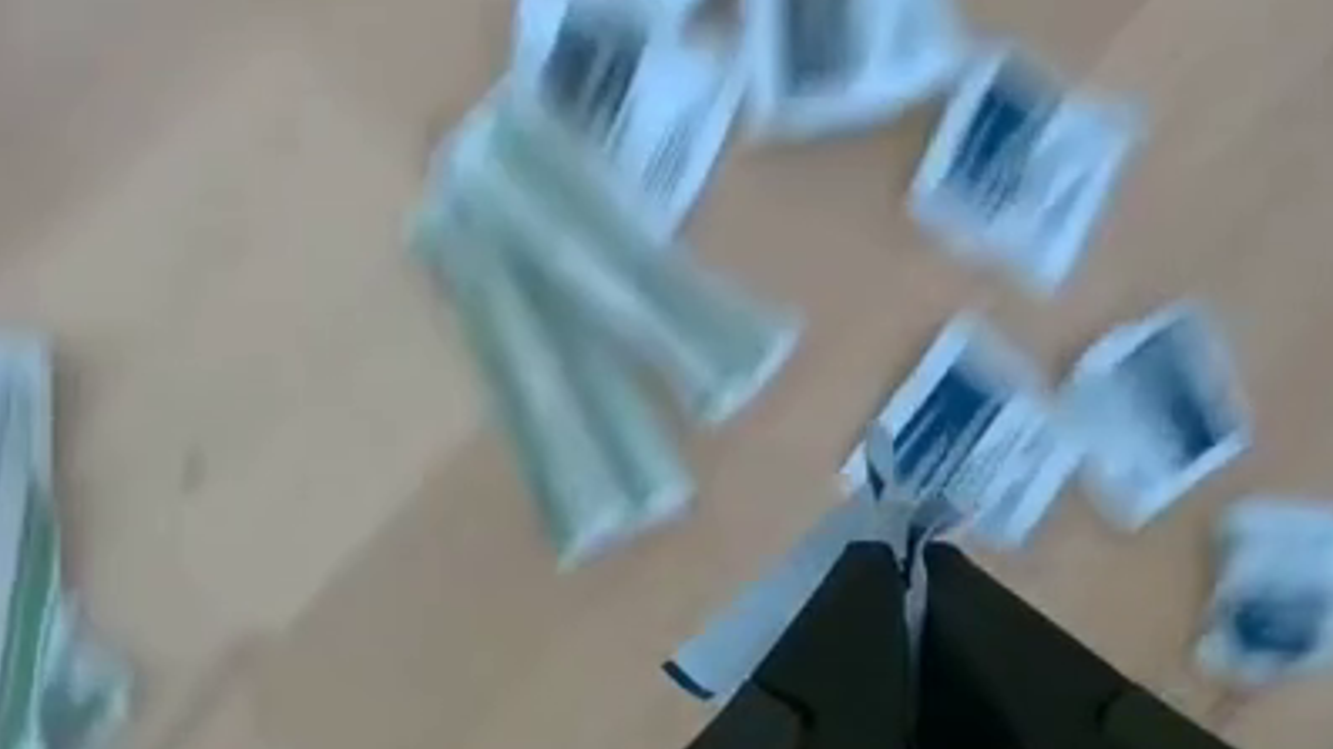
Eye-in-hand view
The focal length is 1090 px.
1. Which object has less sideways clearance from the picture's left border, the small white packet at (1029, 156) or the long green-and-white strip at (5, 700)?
the long green-and-white strip
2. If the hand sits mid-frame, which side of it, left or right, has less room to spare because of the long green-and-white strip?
left
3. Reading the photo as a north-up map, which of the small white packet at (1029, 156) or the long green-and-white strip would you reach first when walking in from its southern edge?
the long green-and-white strip
